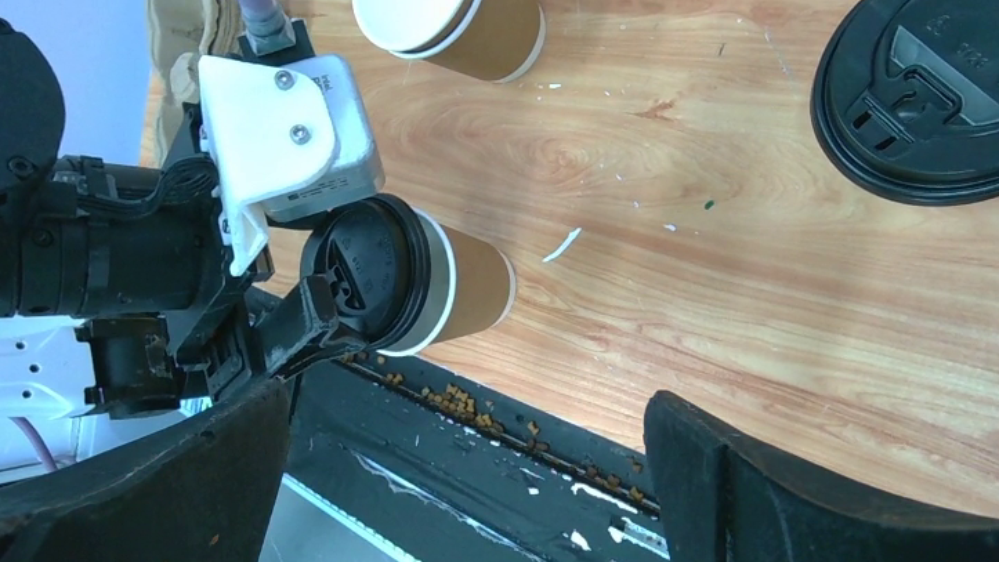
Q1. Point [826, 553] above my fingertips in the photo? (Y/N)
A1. N.

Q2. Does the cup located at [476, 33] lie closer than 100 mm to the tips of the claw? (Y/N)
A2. N.

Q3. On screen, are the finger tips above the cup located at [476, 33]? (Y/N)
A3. N.

